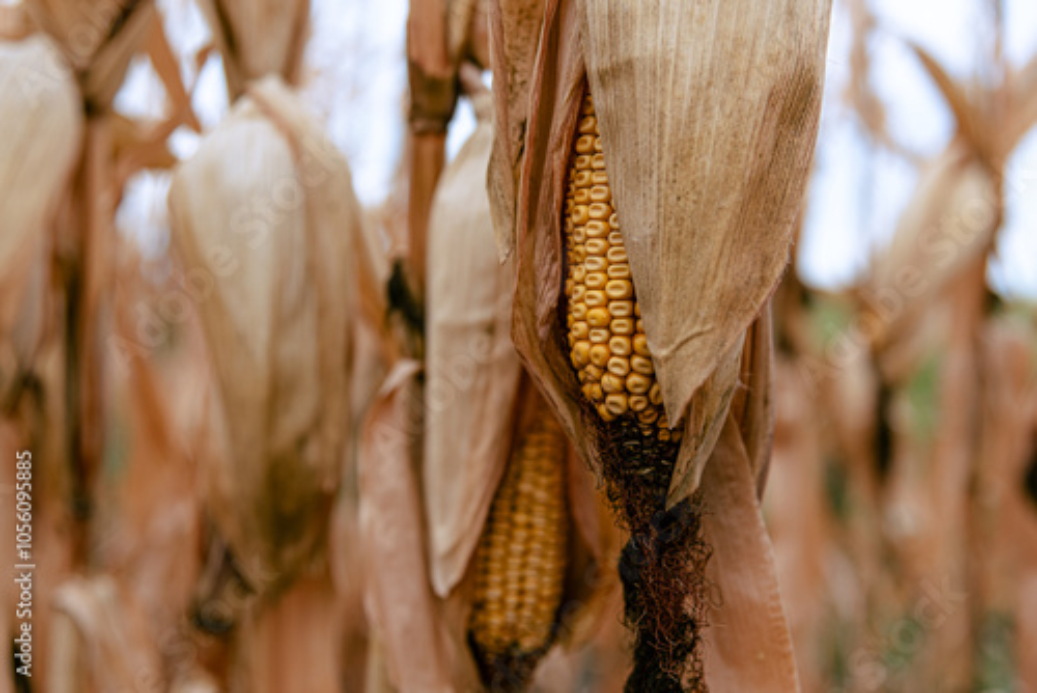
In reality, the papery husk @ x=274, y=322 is 6.9 centimeters wide.
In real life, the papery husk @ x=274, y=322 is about 23.1 centimeters long.
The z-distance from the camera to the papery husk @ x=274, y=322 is 69.2 centimeters.
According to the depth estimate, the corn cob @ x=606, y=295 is 51.2 centimeters from the camera.
